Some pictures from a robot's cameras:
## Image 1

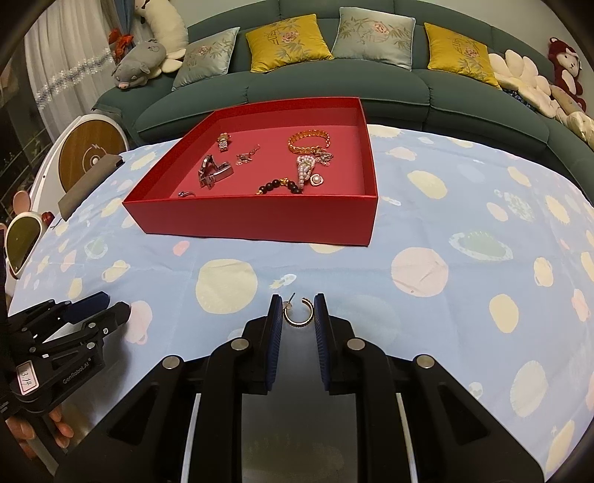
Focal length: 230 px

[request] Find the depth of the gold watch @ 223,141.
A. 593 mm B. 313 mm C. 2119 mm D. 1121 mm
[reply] B. 313 mm
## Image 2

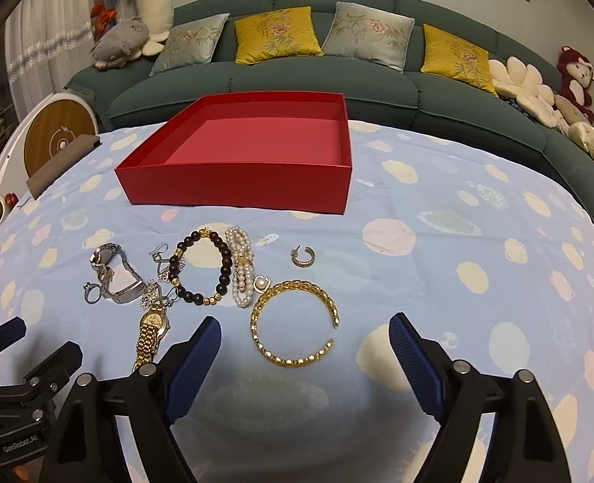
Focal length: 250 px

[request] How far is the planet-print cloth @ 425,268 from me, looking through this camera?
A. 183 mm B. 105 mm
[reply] A. 183 mm
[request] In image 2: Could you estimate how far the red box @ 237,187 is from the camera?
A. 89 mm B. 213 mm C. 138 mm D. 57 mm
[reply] B. 213 mm
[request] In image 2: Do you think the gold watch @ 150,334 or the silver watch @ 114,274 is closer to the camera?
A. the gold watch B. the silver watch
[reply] A. the gold watch
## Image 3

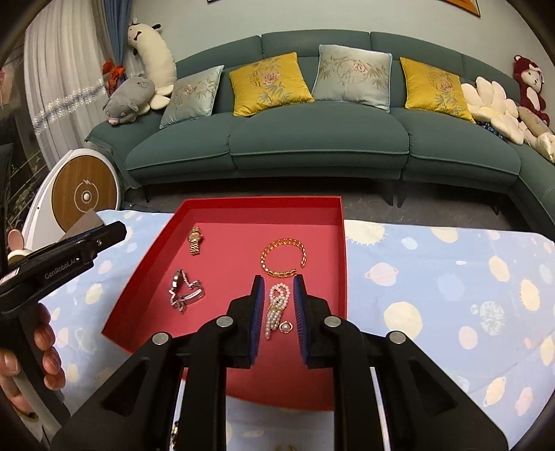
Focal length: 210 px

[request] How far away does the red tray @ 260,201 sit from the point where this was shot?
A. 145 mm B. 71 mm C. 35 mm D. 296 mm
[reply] D. 296 mm
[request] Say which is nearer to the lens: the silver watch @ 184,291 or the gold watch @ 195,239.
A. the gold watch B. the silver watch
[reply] B. the silver watch
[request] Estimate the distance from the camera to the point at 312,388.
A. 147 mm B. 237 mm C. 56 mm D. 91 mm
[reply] A. 147 mm
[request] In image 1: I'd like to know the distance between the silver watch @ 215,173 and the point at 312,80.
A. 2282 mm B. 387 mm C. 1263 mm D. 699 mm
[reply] D. 699 mm
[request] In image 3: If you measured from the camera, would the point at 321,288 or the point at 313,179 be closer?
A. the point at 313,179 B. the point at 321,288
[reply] B. the point at 321,288
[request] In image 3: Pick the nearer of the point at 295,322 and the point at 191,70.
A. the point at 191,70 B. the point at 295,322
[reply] B. the point at 295,322
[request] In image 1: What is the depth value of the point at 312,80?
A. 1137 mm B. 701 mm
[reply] B. 701 mm
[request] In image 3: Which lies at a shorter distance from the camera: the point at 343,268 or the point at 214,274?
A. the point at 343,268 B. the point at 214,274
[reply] A. the point at 343,268
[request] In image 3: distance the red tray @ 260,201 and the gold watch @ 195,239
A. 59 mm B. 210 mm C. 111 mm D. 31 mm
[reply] C. 111 mm
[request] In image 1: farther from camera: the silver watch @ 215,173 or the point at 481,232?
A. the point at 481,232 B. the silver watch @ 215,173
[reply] B. the silver watch @ 215,173
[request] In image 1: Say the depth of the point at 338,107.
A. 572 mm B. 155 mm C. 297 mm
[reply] C. 297 mm
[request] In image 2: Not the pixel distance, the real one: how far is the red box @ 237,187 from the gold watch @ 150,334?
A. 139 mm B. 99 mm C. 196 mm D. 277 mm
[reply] A. 139 mm
